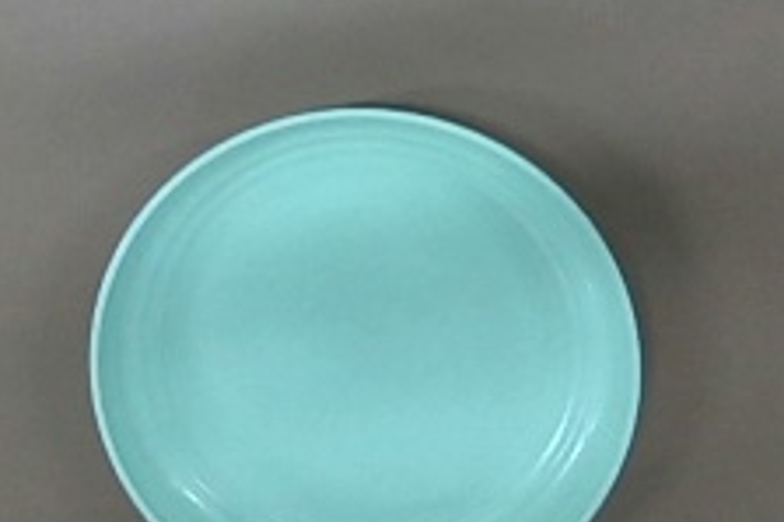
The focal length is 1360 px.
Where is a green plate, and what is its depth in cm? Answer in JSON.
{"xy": [369, 327], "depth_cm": 50.0}
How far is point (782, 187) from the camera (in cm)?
49.1
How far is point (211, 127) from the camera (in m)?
0.495
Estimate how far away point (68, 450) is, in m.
0.522
